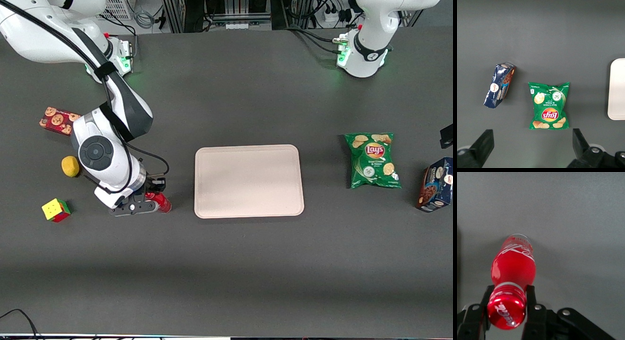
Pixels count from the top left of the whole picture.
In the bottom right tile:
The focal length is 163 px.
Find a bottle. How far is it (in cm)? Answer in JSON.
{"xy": [514, 266], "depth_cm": 16.9}
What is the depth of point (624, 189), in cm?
26.6
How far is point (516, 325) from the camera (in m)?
0.122
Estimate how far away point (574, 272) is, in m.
0.293
